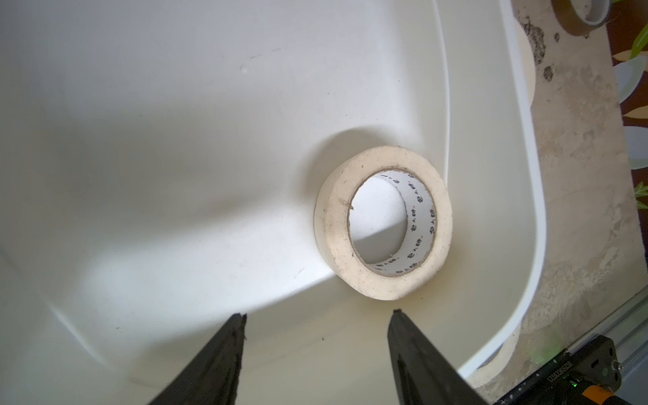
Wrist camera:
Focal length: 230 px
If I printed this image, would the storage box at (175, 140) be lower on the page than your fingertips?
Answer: No
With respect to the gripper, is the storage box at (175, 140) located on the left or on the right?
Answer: Left
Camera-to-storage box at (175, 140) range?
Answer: Approximately 6.8 in
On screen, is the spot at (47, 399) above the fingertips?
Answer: No
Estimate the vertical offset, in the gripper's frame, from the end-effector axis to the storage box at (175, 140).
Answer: Up: 1.8 in
